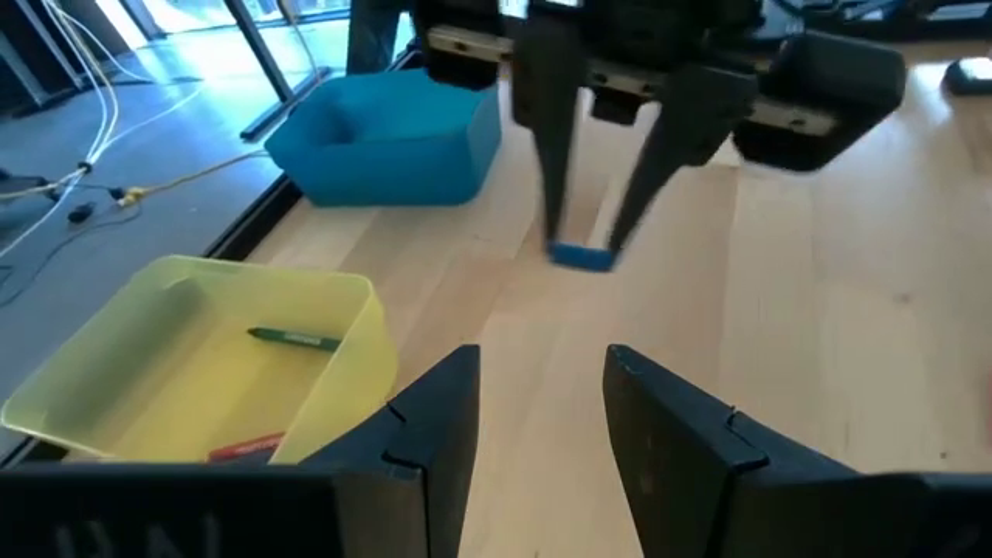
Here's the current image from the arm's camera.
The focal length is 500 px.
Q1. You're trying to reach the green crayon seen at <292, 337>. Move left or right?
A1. left

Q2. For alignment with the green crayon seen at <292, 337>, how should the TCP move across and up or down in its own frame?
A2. left 15.6 cm, then down 9.8 cm

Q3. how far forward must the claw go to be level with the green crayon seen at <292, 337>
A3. 21.8 cm

